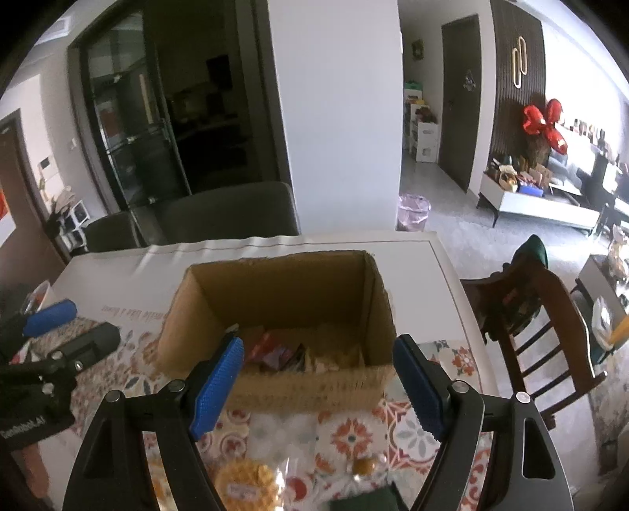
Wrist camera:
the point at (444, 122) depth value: 2.4 metres
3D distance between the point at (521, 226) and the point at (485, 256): 0.9 metres
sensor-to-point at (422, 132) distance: 2.7 metres
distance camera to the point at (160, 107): 1.0 metres
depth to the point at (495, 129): 1.5 metres
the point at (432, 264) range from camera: 0.5 metres
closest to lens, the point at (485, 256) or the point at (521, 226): the point at (485, 256)
